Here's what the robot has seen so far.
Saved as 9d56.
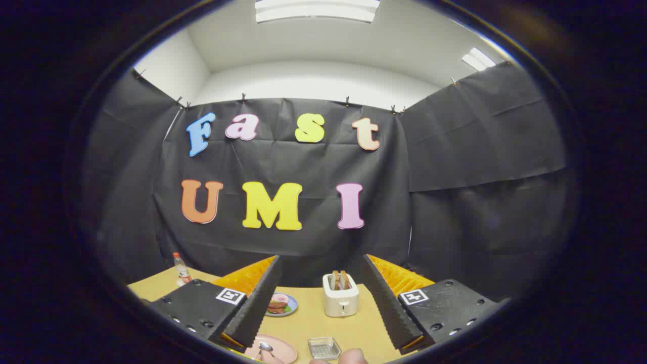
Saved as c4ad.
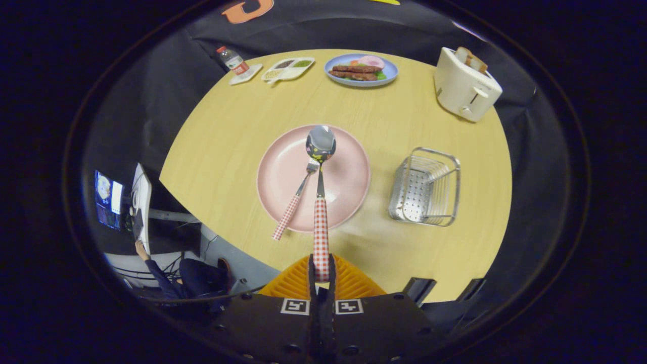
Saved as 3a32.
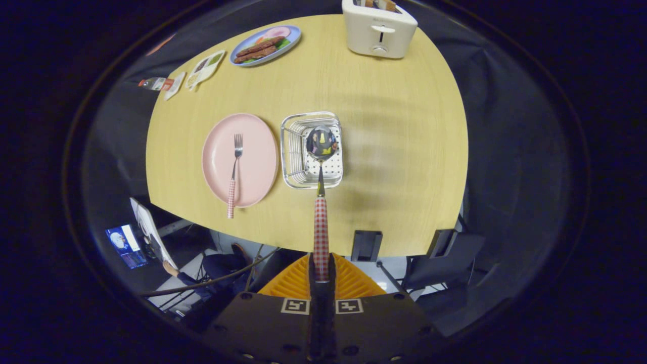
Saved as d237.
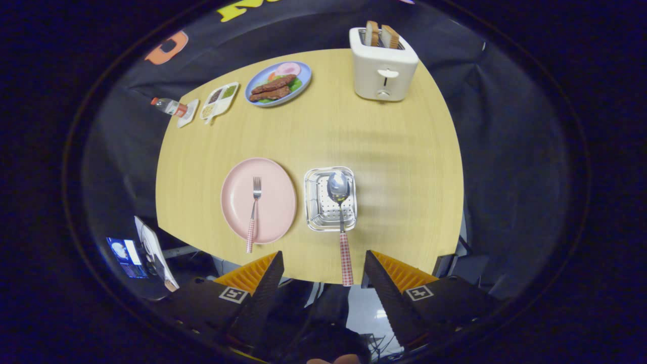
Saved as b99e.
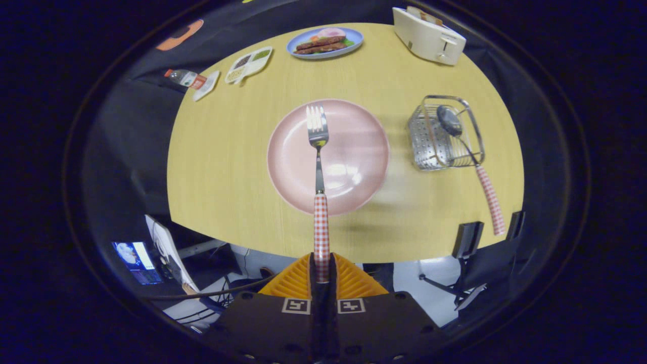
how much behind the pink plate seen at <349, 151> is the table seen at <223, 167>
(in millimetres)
Depth difference is 74mm.
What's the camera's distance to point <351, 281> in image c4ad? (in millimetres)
92mm.
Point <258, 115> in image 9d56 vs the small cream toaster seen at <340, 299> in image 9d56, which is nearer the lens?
The small cream toaster seen at <340, 299> in image 9d56 is the nearer one.
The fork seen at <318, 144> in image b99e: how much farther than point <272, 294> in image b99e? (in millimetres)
by 109mm
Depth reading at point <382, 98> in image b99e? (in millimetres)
Maybe 248mm.
